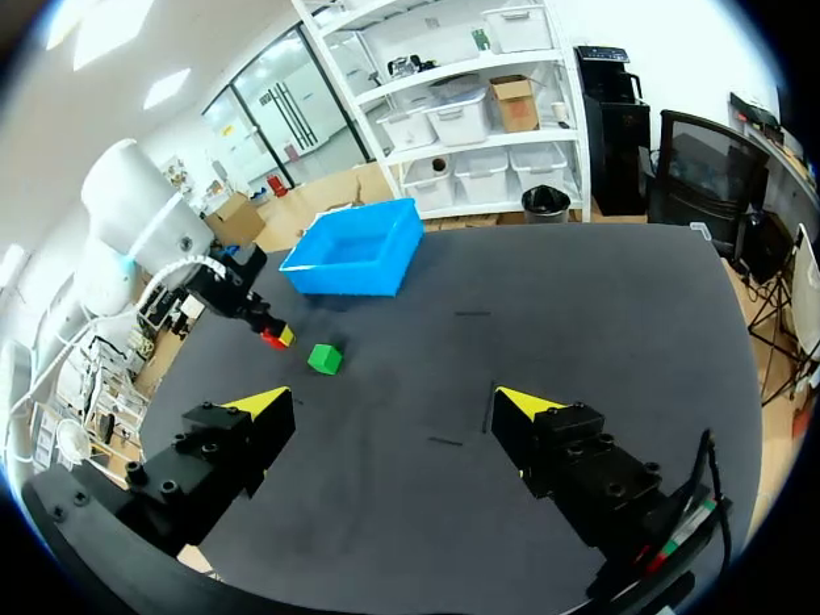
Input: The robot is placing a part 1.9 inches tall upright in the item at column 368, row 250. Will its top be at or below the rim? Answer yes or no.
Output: yes
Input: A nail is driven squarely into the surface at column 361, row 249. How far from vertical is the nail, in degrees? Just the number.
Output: 3
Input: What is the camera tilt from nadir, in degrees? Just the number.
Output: 45
